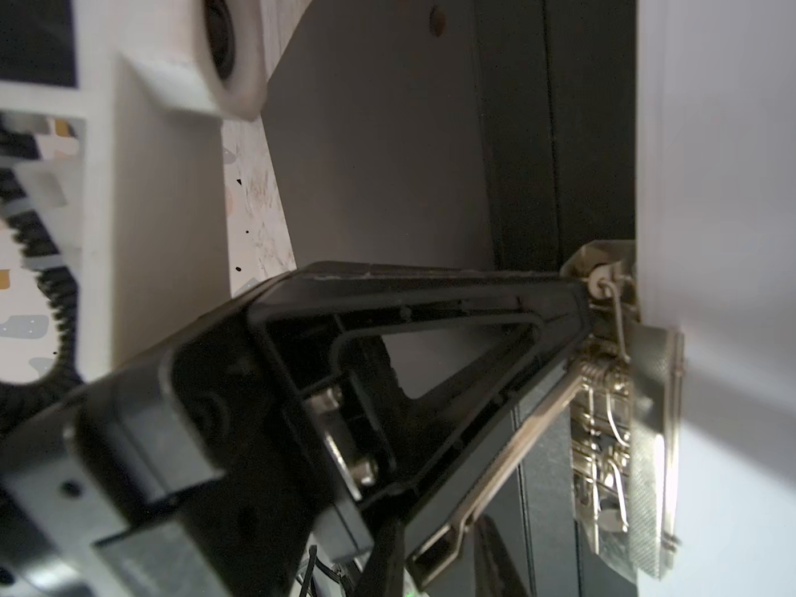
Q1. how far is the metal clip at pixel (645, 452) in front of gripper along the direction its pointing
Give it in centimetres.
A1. 1.4 centimetres

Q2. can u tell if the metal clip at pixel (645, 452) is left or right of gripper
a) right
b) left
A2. a

